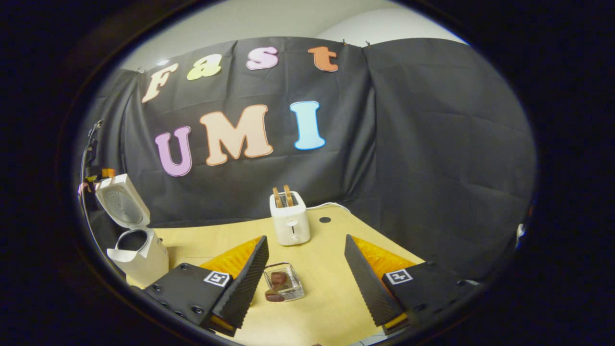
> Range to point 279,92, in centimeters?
74 cm
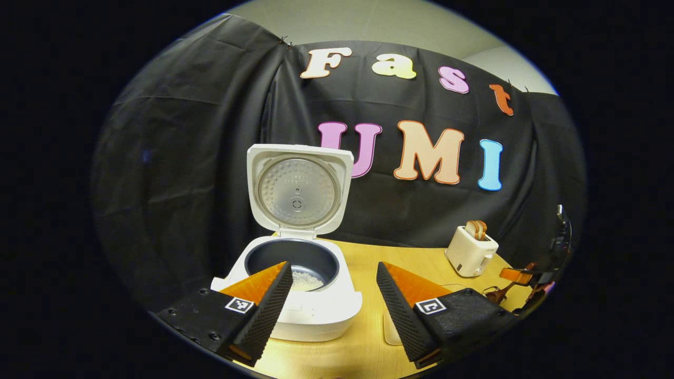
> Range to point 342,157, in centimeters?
33 cm
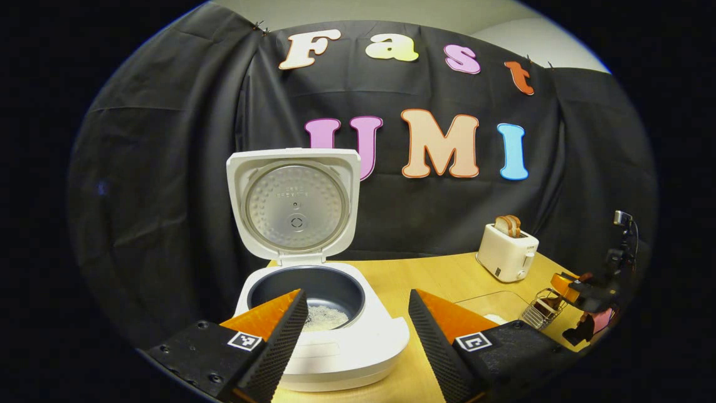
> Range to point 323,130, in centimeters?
71 cm
